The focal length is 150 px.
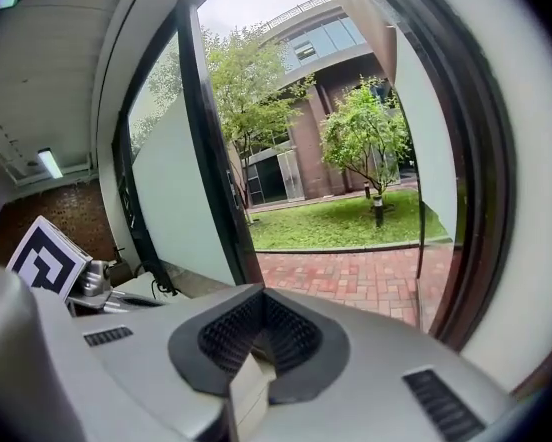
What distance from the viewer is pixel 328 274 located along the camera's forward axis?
167.1cm

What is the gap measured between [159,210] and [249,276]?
1.049 meters

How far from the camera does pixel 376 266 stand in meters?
1.516

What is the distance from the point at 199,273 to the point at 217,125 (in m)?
0.999

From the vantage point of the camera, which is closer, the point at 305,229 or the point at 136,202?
the point at 136,202

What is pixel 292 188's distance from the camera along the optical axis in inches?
296.81

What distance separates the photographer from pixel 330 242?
2365 millimetres

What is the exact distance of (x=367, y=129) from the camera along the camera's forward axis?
2.282 meters

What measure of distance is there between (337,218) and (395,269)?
2.126 metres

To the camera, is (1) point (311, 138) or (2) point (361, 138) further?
(1) point (311, 138)

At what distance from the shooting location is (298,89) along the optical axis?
297.8 cm

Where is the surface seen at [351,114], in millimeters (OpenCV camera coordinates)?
(1516, -2022, 2343)

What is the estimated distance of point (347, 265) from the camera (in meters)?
1.725

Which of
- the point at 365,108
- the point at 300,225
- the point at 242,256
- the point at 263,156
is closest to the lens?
the point at 242,256

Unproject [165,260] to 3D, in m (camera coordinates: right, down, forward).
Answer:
(-1.216, 0.466, 1.391)

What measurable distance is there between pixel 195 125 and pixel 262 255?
236.4cm

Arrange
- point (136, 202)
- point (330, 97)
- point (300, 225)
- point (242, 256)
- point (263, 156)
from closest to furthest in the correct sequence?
1. point (242, 256)
2. point (136, 202)
3. point (300, 225)
4. point (330, 97)
5. point (263, 156)

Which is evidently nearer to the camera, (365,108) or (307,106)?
(365,108)

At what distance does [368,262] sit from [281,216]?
3569 mm

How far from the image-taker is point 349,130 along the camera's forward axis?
2573 mm

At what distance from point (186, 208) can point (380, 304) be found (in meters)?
1.640

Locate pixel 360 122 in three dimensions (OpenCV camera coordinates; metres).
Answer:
(1.572, -1.736, 2.199)

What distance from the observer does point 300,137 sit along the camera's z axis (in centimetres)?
643.2
